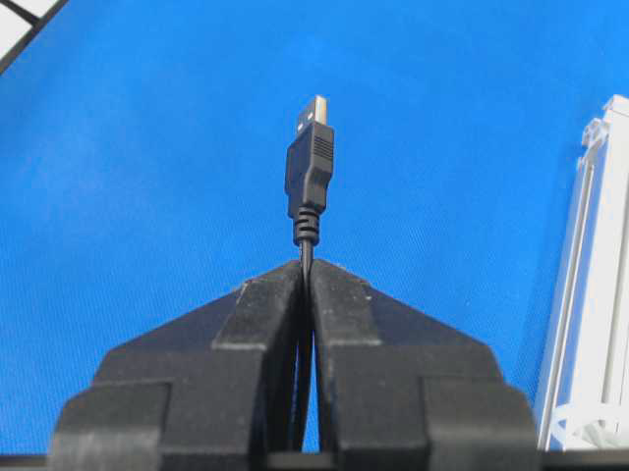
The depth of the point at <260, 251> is 26.3 centimeters.
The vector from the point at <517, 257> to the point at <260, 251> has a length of 11.2 centimeters.
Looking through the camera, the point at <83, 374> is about 23.0 centimeters away.
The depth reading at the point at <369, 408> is 7.9 centimeters.
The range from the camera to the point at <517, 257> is 27.9 centimeters.
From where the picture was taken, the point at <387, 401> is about 7.9 centimeters away.
